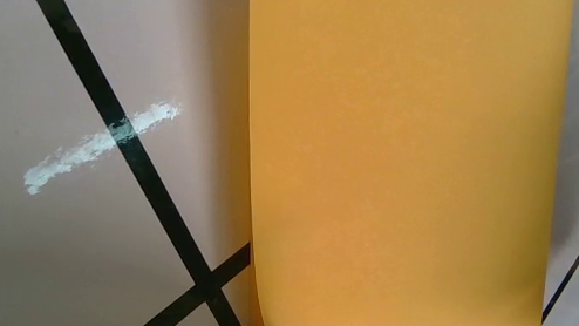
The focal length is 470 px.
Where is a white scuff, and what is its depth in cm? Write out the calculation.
Location: (94, 144)
Edge pixels: (25, 183), (168, 104)
Size in pixels = sqrt((168 - 25)^2 + (183 - 104)^2) = 163 px
Physical size: about 2.7 cm
Depth = focal length * physical size / size in pixels = 470 * 2.7 / 163 = 7.8 cm
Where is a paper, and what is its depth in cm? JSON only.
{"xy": [407, 80], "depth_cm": 11.7}
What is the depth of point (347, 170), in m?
0.108
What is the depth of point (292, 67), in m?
0.098
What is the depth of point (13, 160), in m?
0.069
